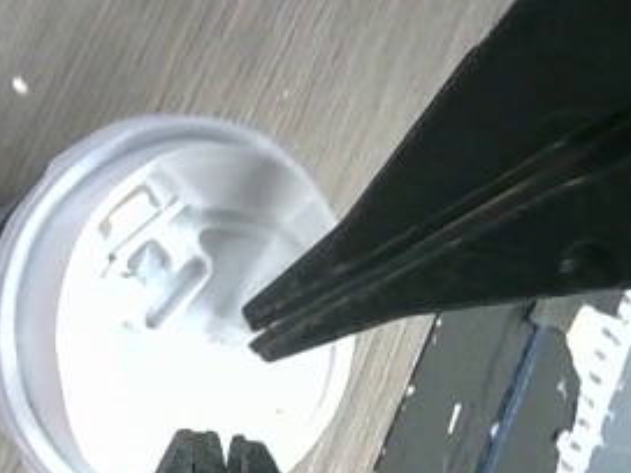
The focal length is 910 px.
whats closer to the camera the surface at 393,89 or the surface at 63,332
The surface at 63,332 sits closer.
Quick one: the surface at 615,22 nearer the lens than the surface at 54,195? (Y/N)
Y
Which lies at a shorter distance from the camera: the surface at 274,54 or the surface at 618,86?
The surface at 618,86 is in front.
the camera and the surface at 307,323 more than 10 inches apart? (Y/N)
N
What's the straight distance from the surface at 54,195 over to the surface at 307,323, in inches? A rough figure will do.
Approximately 2 inches.
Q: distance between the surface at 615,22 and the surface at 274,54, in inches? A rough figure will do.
That's roughly 9 inches.
